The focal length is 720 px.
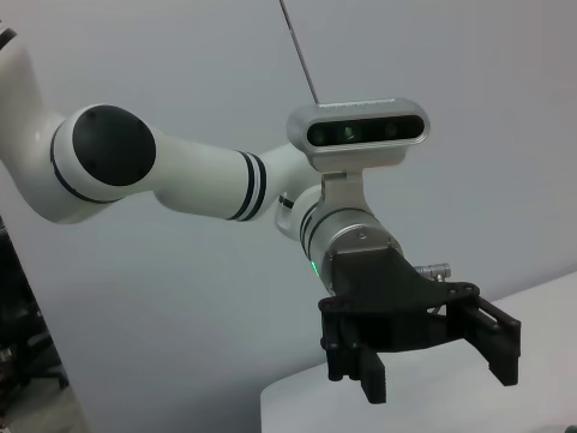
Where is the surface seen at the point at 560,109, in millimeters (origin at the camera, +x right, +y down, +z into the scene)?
(331, -130, 892)

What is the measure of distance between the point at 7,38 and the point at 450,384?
503 millimetres

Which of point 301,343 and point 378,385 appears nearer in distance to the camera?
point 378,385

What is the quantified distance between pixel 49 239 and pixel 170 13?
0.301 meters

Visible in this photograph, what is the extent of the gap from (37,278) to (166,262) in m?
0.151

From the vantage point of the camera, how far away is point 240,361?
90.2 centimetres

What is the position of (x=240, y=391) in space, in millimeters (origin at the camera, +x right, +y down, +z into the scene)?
(-60, 217, 906)

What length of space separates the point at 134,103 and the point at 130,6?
0.110 meters

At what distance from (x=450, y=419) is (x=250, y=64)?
1.491ft

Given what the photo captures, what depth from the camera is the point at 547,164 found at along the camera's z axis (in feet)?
2.953

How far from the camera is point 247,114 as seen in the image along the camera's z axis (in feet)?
2.833

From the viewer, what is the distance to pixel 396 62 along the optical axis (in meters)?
0.868

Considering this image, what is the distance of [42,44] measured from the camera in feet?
2.713

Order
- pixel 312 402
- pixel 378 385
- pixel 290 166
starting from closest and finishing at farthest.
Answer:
pixel 378 385 < pixel 290 166 < pixel 312 402

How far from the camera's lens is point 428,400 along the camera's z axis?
699mm

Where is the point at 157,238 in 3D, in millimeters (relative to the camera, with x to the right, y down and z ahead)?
(-158, 26, 875)

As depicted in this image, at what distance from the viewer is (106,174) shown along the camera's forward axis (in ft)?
1.587

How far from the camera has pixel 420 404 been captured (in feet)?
2.276

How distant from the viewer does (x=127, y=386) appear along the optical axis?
891 millimetres

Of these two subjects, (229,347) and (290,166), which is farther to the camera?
(229,347)

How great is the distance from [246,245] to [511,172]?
0.337m

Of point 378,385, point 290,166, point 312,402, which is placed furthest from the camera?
point 312,402
